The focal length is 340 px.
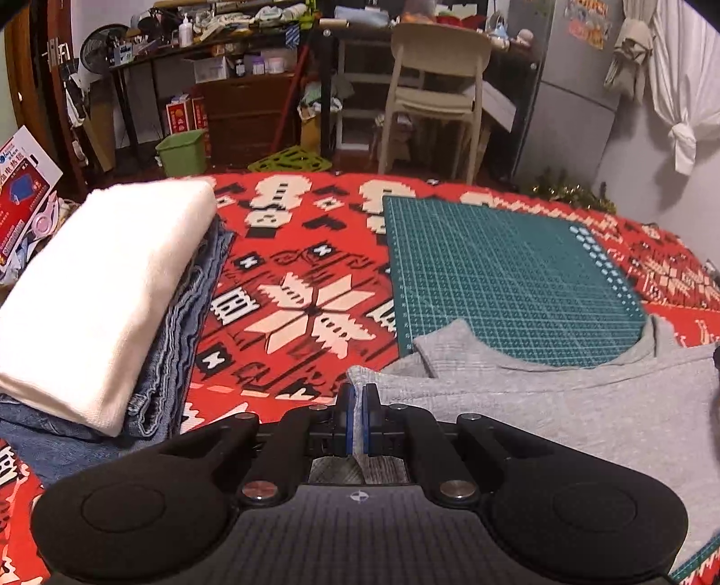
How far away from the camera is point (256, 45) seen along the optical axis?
1.176 metres

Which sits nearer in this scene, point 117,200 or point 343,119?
point 117,200

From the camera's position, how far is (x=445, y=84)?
1.381 metres

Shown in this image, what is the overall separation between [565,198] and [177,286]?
1.667 m

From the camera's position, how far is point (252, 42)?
1.154m

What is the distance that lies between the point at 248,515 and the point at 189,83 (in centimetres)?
228.7

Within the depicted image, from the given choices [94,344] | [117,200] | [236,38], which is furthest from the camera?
[236,38]

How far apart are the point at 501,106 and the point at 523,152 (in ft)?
0.816

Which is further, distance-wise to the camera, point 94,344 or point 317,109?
point 317,109

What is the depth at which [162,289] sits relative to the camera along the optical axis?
189 mm

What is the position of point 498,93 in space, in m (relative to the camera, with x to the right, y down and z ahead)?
(0.638, -1.016, 1.210)

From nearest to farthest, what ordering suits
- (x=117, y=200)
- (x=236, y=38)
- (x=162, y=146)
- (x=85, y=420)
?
(x=85, y=420)
(x=117, y=200)
(x=236, y=38)
(x=162, y=146)

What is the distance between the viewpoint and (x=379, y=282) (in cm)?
28.1

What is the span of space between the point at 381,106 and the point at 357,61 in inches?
11.61

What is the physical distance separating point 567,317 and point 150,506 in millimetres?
319

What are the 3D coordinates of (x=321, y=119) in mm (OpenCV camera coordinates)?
(-180, -873, 1327)

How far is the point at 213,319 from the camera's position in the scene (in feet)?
0.793

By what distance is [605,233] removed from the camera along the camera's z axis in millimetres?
389

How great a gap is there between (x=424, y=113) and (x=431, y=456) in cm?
126.6

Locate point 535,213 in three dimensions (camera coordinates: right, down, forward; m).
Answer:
(0.239, -0.137, 0.400)

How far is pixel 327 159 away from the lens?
1484 mm

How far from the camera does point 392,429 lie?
10.3 cm

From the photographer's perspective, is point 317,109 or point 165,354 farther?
point 317,109
